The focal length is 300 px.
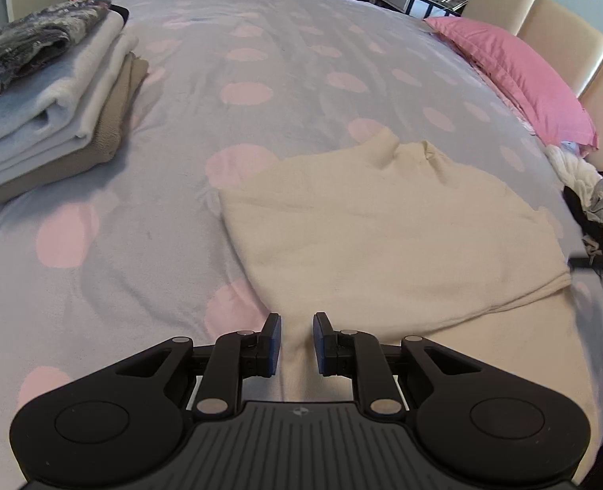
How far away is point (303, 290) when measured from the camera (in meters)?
0.207

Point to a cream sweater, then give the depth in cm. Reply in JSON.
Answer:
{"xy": [378, 231], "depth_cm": 25.7}

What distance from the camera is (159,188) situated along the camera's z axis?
0.245m

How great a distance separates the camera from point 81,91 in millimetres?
168

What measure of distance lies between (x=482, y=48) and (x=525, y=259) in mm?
931

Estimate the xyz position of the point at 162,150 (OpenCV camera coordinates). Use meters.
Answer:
(-0.144, -0.099, 0.271)

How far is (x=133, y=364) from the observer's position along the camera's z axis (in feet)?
0.240

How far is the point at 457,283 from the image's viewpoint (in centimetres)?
25.0

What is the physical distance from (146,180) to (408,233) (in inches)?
10.00

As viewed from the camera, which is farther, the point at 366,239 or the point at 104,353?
the point at 366,239

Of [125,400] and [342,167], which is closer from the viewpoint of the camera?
[125,400]

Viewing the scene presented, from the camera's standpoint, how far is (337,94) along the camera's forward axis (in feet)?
1.328

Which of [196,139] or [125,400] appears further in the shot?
[196,139]

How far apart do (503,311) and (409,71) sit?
55.3cm

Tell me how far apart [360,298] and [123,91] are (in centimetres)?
32.0

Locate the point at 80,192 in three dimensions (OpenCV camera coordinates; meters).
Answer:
(-0.214, -0.052, 0.223)

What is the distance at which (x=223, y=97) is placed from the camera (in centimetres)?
34.2

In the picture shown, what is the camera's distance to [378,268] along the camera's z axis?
0.233 metres
